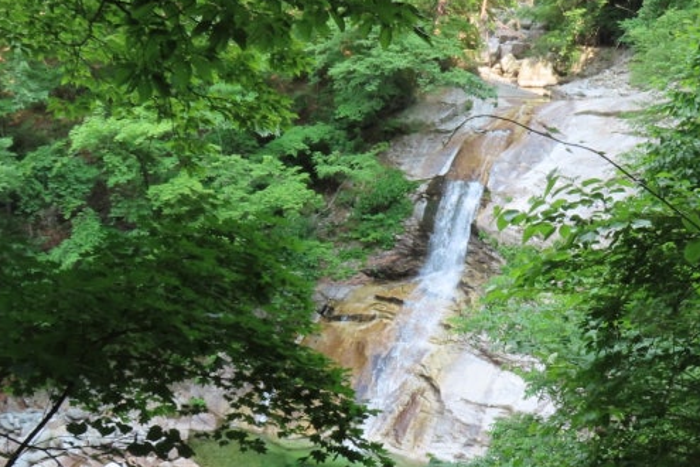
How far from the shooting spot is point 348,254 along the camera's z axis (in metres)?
13.8

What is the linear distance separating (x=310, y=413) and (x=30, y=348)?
0.92m

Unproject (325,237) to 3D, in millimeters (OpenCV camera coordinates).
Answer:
(-443, 94, 15142)

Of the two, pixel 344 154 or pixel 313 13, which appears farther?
pixel 344 154

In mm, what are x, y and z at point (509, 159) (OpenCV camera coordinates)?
(3189, -1460, 14589)

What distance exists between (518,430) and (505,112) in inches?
471

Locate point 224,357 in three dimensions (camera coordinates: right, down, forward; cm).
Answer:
(-42, 42, 255)

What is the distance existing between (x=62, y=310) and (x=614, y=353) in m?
1.94

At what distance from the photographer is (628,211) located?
2383 mm

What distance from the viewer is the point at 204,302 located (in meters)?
2.29

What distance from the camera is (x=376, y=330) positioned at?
12.7m

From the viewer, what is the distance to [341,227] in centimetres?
1523

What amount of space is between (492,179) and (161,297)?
12647 millimetres

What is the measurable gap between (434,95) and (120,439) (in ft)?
51.3

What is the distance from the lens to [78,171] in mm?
14427

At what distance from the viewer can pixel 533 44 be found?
2188 cm

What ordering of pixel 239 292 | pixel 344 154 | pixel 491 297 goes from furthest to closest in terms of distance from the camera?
pixel 344 154 > pixel 491 297 > pixel 239 292

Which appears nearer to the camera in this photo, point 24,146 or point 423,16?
point 423,16

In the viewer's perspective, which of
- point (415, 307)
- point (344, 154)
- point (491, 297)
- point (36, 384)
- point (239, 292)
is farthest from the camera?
point (344, 154)

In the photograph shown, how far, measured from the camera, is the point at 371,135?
1708 cm

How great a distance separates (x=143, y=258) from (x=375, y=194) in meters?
12.4

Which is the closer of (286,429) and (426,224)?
(286,429)

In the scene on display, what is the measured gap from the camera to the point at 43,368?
190cm
